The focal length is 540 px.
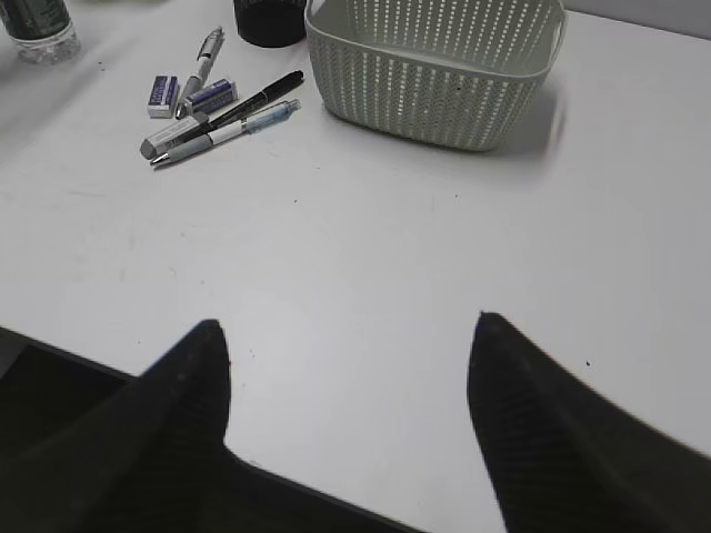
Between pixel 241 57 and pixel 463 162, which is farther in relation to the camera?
pixel 241 57

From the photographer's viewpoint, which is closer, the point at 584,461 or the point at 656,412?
the point at 584,461

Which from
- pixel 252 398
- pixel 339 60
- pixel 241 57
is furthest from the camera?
pixel 241 57

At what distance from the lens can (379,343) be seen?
37.2 centimetres

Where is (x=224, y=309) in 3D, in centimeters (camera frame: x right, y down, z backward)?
(-9.3, 4.4, -38.4)

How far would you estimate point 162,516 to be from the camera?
0.269 ft

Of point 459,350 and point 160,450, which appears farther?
point 459,350

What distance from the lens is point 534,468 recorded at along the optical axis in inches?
3.43

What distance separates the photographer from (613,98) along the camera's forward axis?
545 mm

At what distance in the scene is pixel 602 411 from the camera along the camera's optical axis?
0.08m

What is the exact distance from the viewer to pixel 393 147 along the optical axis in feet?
1.61

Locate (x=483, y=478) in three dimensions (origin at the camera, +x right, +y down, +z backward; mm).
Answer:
(74, 136, -323)

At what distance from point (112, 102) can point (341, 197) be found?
0.24m

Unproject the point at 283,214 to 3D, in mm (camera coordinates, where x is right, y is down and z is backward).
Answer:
(-59, -26, -438)

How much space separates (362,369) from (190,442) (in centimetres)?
27.2

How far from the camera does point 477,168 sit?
479mm

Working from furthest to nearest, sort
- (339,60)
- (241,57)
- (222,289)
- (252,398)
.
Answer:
(241,57) > (339,60) > (222,289) > (252,398)

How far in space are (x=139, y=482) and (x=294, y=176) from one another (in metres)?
0.40

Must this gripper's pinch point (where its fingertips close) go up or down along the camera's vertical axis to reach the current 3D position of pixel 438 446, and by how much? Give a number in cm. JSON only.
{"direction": "down", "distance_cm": 9.6}

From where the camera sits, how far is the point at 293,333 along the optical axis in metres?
0.38

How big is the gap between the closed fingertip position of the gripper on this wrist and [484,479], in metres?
0.24

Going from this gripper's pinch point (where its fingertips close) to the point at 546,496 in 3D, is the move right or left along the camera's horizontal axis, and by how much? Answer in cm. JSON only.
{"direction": "right", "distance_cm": 2.9}

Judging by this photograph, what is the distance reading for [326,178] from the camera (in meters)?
0.46

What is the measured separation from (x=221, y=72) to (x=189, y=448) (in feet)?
1.67

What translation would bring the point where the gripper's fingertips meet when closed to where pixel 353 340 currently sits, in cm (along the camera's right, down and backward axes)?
(-0.1, 3.9, -25.2)

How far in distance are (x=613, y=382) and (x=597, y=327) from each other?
0.04 metres

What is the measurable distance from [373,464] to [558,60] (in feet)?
1.52
